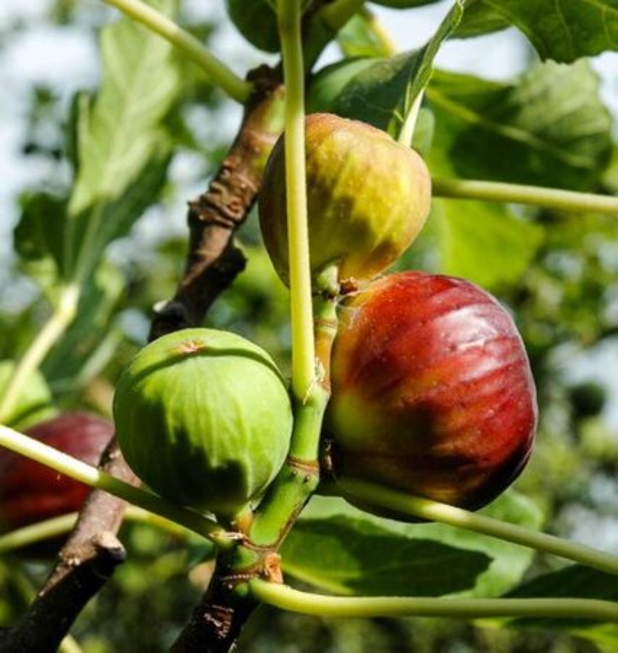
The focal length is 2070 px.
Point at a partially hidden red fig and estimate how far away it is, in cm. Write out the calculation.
Position in the image: (430, 391)
Opposite edges: (395, 274), (464, 507)
Span in the image = sqrt((464 - 395)^2 + (507 - 274)^2) = 243 px
True span: about 5.3 cm
Distance from the camera = focal length * true span / span in the image = 2070 * 5.3 / 243 = 45.1 cm
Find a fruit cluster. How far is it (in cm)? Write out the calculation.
Position in the image: (385, 356)
Opposite edges: (135, 469), (475, 286)
Span in the image = sqrt((475 - 135)^2 + (469 - 286)^2) = 386 px
True span: about 8.4 cm
Distance from the camera = focal length * true span / span in the image = 2070 * 8.4 / 386 = 45.0 cm
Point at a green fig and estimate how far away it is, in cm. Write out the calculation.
Position in the image: (203, 420)
Opposite edges: (158, 338), (250, 501)
Span in the image = sqrt((250 - 158)^2 + (501 - 338)^2) = 187 px
True span: about 3.8 cm
Distance from the camera = focal length * true span / span in the image = 2070 * 3.8 / 187 = 42.1 cm
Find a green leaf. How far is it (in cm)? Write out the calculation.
Position in the image: (457, 537)
Opposite edges: (306, 508), (533, 552)
Span in the image = sqrt((533 - 306)^2 + (552 - 508)^2) = 231 px
True span: about 6.6 cm
Distance from the camera = focal length * true span / span in the image = 2070 * 6.6 / 231 = 59.1 cm
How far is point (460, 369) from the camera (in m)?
0.455
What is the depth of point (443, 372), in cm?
45.3
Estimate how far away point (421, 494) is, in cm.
45.5
